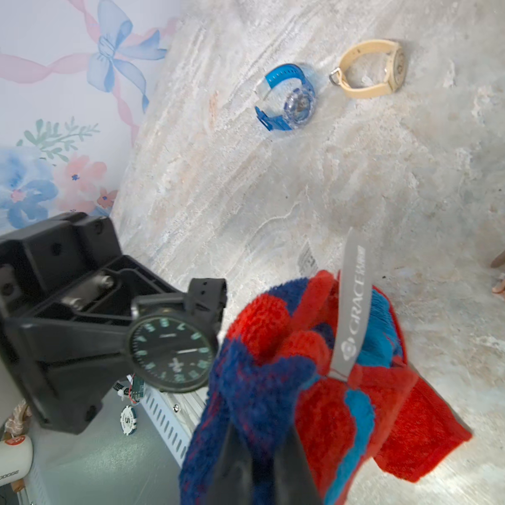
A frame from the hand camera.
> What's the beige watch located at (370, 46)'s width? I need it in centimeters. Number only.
7.7
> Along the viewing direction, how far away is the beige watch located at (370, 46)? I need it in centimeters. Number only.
29.2
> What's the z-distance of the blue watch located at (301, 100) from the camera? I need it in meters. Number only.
0.316
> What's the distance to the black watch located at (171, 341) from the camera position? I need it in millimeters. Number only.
118
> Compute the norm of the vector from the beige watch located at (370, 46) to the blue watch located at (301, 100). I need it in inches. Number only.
3.3
